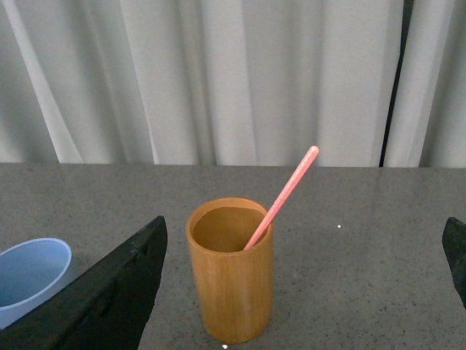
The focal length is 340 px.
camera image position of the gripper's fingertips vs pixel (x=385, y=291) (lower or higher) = higher
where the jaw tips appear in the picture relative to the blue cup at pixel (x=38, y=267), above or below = above
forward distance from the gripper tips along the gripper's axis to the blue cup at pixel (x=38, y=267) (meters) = 0.157
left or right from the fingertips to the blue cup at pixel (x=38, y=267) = left
